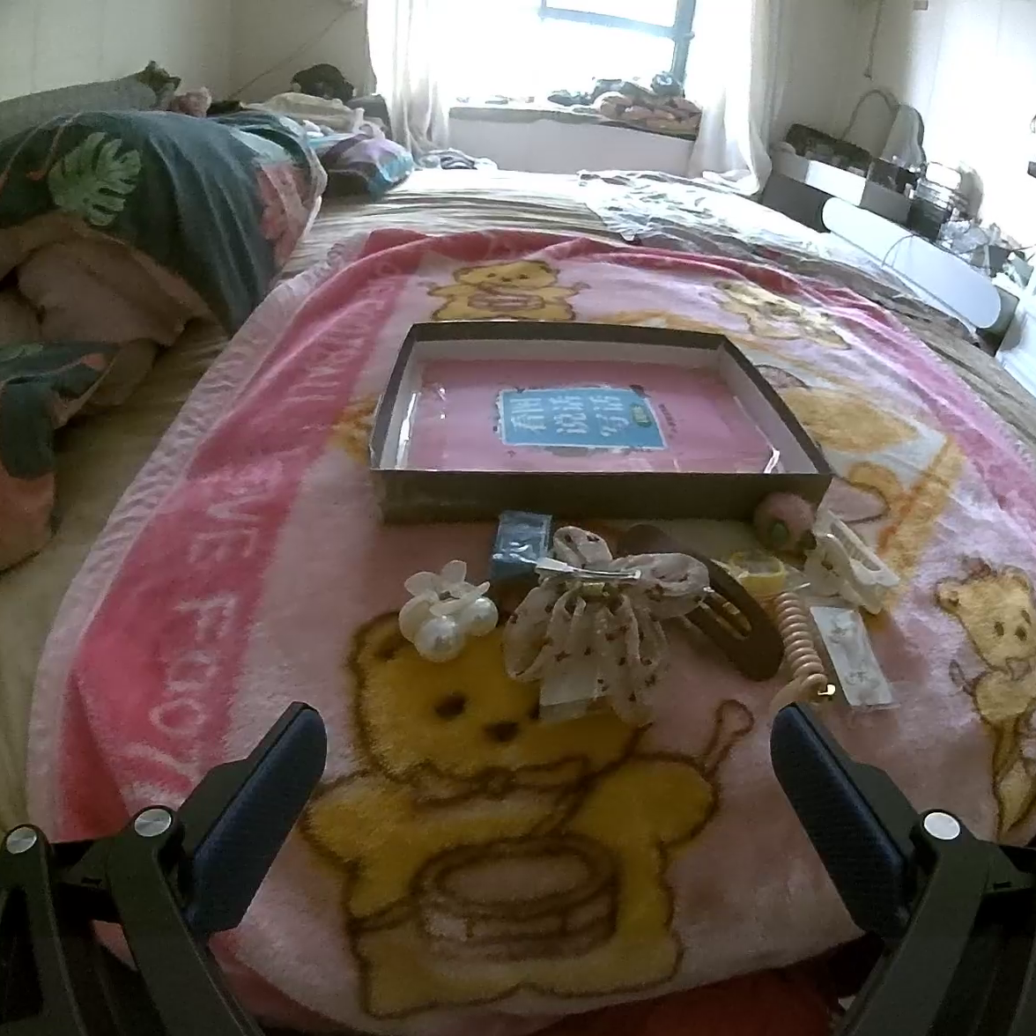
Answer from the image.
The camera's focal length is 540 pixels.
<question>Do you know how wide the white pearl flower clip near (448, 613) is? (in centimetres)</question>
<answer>The span of the white pearl flower clip near (448, 613) from edge to edge is 4.2cm.</answer>
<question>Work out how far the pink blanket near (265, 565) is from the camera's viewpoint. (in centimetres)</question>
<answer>The pink blanket near (265, 565) lies at roughly 29.0cm from the camera.</answer>
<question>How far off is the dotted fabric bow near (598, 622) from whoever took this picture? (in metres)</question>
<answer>The estimated depth of the dotted fabric bow near (598, 622) from the camera is 0.231m.</answer>
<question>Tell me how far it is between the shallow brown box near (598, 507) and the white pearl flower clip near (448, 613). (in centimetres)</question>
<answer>Straight-line distance, the shallow brown box near (598, 507) to the white pearl flower clip near (448, 613): 12.5cm.</answer>
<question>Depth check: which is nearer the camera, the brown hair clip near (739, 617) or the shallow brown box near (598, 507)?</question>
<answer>The brown hair clip near (739, 617) and the shallow brown box near (598, 507) differ in depth, and the closer of them is the brown hair clip.</answer>
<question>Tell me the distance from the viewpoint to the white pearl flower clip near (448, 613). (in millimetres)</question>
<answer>Along the camera's viewing axis, the white pearl flower clip near (448, 613) is 247mm out.</answer>
